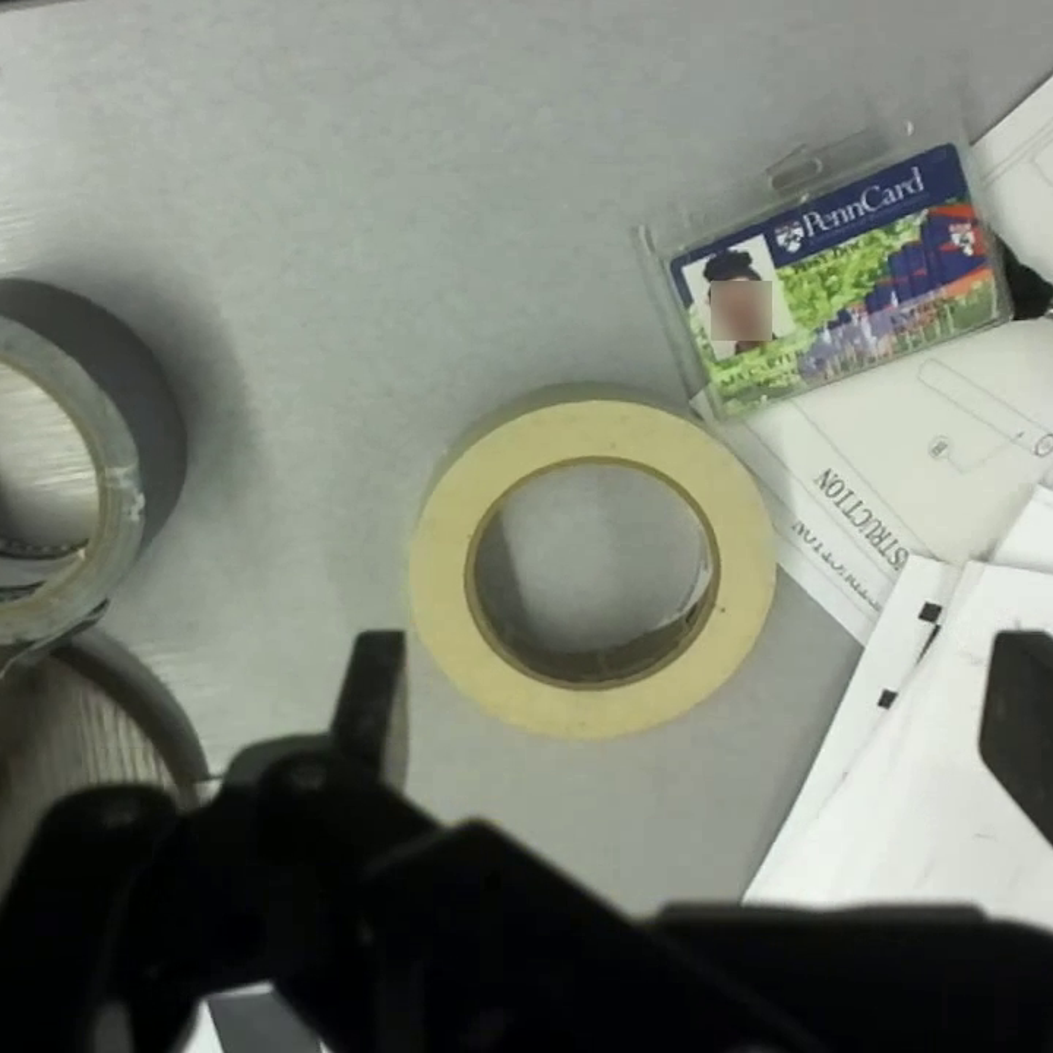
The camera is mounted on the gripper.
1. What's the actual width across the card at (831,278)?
That'd be about 5.6 centimetres.
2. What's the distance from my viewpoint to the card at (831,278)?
It's roughly 32.1 centimetres from the lens.
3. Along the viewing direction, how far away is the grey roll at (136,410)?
I'd say 31.1 centimetres.
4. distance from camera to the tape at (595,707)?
About 36.4 centimetres from the camera.
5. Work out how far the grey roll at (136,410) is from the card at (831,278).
That's roughly 20.9 centimetres.
